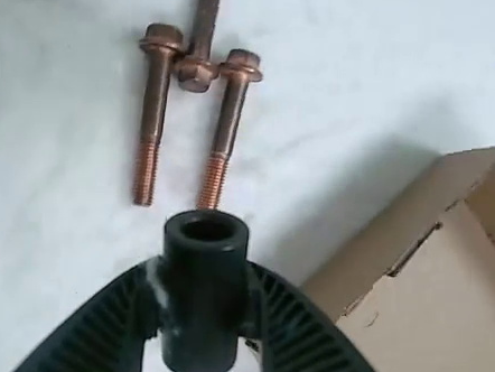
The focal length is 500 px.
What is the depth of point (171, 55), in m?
0.215
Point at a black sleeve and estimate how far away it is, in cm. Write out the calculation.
Pixel: (203, 313)
Edges: (154, 295), (250, 293)
Span in the image = sqrt((250 - 154)**2 + (295 - 293)**2) = 96 px
Actual span ~ 2.3 cm
Distance from the camera = focal length * actual span / span in the image = 500 * 2.3 / 96 = 12.0 cm
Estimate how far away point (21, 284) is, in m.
0.202
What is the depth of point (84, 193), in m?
0.210
